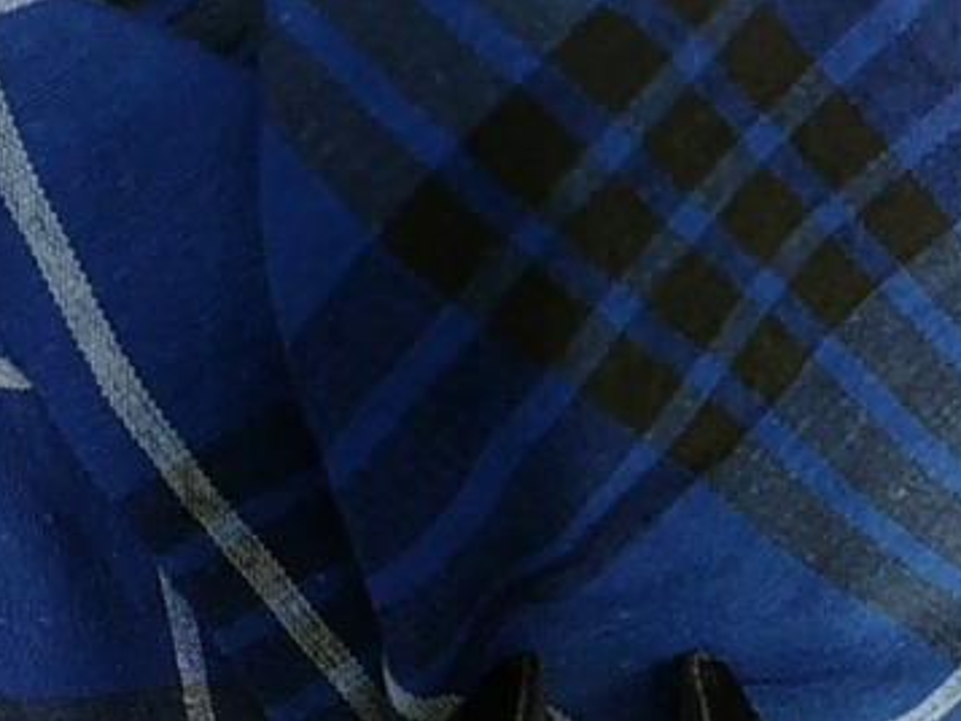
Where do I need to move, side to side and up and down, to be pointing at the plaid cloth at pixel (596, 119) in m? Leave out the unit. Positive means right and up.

[-0.002, 0.059]

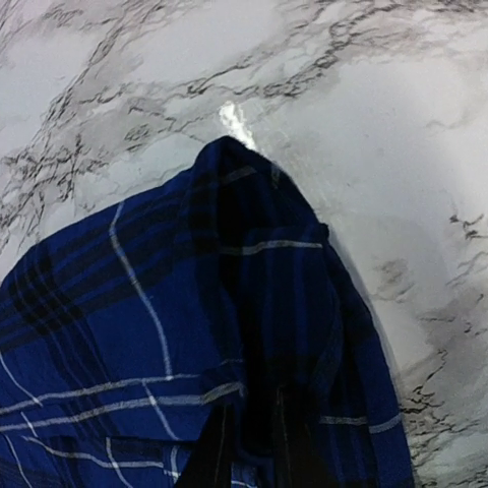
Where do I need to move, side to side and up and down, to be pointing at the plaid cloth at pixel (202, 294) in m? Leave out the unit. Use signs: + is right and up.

[-0.013, 0.022]

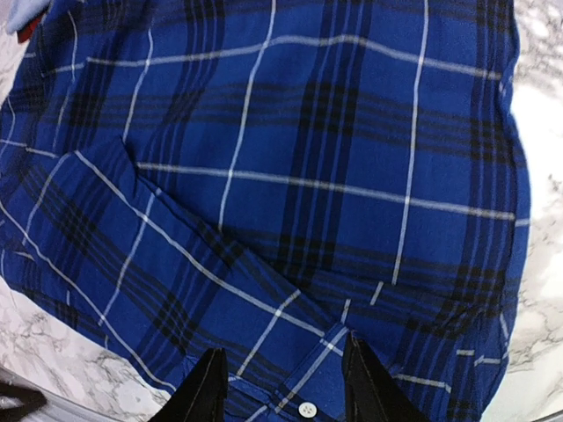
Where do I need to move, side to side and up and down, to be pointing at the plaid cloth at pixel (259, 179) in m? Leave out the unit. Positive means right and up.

[-0.011, 0.015]

